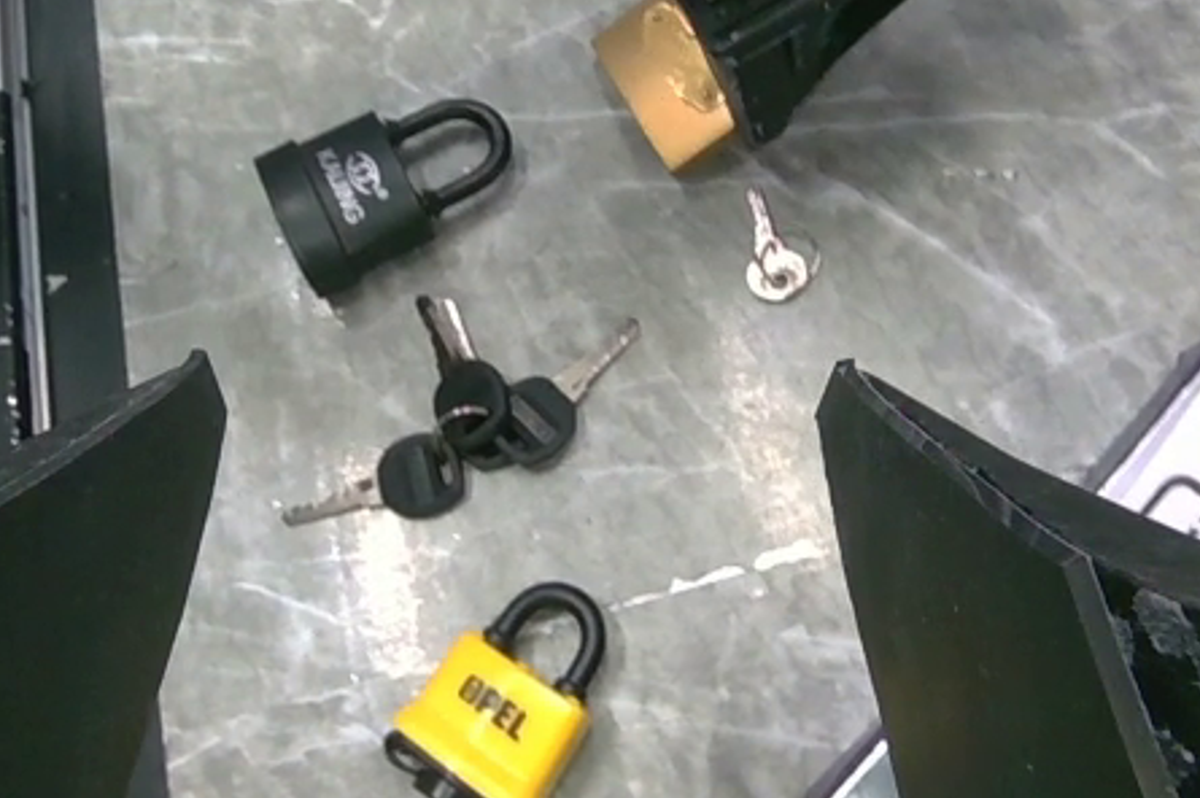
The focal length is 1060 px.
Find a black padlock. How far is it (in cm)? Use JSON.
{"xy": [351, 208], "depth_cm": 36.7}
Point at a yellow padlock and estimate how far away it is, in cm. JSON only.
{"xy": [489, 740], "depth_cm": 29.2}
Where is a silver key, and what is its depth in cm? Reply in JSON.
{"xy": [578, 376], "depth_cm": 35.8}
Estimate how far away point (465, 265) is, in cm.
38.1
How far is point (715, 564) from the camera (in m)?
0.33
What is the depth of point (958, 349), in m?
0.34
